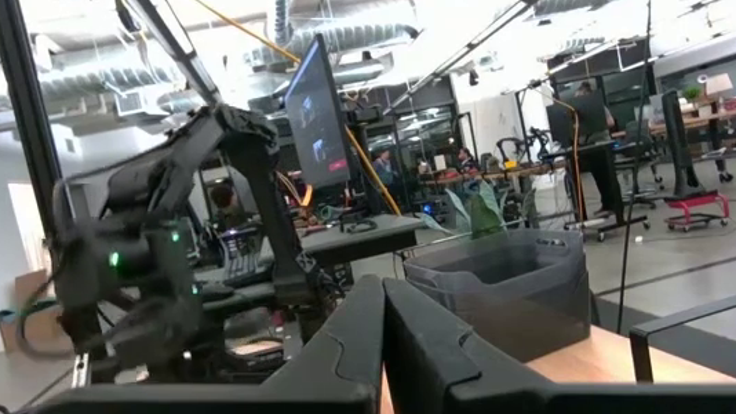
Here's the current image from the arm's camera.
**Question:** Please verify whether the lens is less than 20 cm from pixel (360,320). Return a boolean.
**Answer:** True

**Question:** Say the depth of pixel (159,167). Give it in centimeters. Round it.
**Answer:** 46 cm.

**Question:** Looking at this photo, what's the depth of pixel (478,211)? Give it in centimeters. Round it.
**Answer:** 71 cm.

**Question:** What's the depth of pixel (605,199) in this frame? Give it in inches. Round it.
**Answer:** 166 in.

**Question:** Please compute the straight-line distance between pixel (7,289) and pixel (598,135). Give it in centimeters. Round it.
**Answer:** 584 cm.

